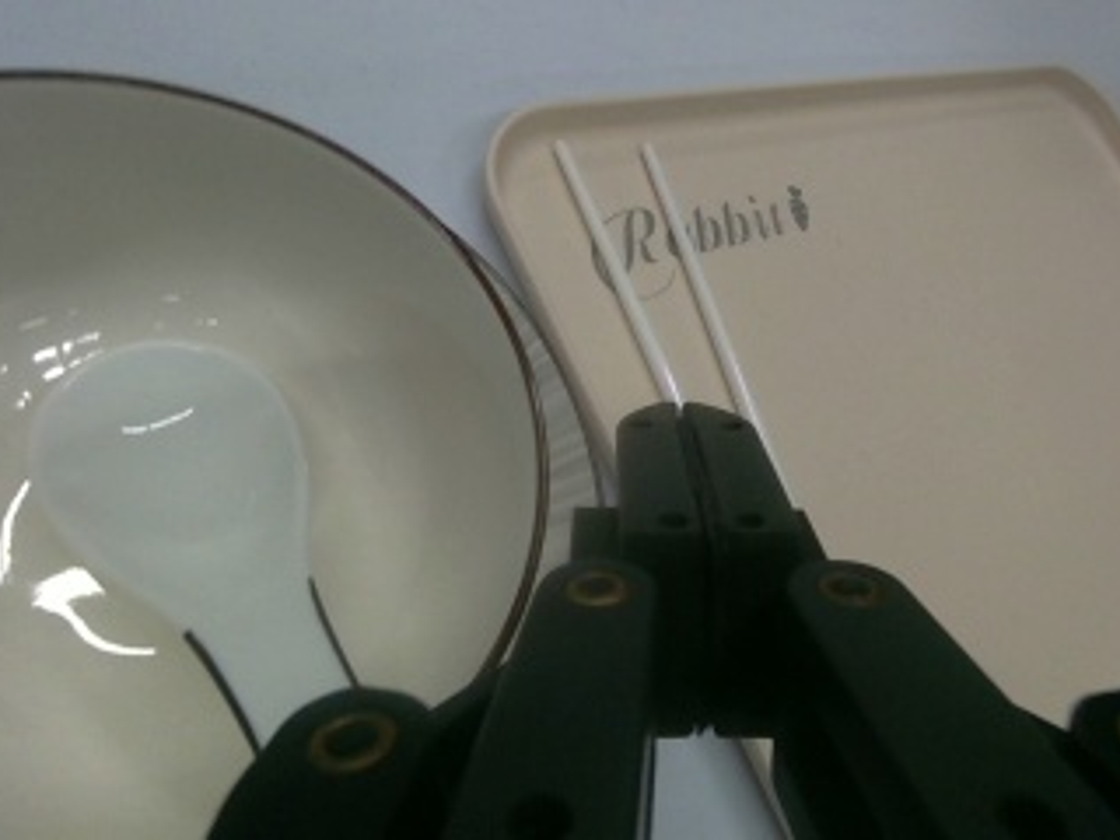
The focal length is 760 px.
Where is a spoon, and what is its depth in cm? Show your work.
Position in the image: (166, 449)
Edge pixels: (79, 368), (323, 628)
Apparent size = sqrt((323 - 79)**2 + (628 - 368)**2) = 357 px
Actual size ~ 7.4 cm
Distance = focal length * actual size / apparent size = 760 * 7.4 / 357 = 15.8 cm
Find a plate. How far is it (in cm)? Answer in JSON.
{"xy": [103, 215], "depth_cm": 14.2}
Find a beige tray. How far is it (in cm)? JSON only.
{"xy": [1055, 446], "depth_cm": 29.5}
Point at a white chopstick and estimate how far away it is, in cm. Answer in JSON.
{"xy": [586, 208], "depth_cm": 23.8}
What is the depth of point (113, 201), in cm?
14.1
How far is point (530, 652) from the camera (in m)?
0.063
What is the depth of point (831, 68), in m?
0.333
